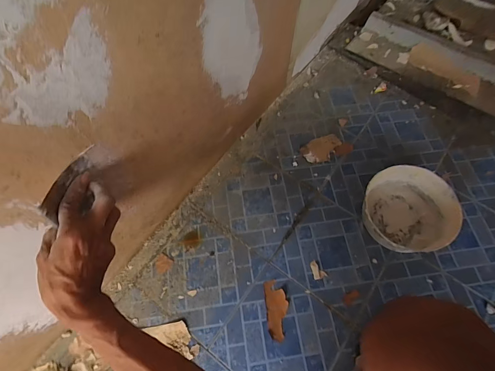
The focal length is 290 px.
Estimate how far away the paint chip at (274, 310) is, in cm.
56.6
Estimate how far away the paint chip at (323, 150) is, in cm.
72.8
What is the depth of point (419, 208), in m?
0.58
